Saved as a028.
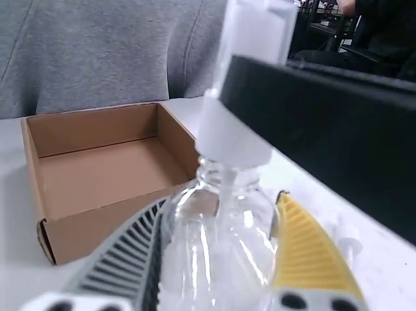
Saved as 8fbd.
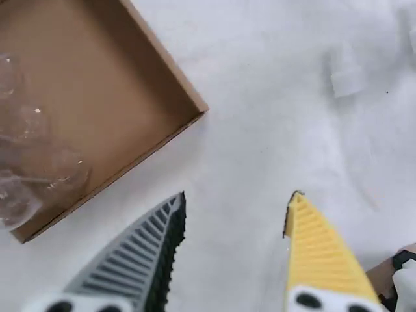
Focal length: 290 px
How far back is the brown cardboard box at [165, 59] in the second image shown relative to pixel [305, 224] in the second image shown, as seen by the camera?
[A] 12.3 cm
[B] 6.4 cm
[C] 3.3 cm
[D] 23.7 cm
A
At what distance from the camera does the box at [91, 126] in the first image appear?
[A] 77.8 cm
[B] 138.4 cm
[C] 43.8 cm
C
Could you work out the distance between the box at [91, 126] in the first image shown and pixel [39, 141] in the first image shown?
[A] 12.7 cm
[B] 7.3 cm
B
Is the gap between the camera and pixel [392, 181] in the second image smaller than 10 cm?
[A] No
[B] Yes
A
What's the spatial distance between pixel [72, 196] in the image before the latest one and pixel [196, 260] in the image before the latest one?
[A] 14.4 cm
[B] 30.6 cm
B
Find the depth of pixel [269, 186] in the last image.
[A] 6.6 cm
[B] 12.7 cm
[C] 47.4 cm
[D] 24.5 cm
D
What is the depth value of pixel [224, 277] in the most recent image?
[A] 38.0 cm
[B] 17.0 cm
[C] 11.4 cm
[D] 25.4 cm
D
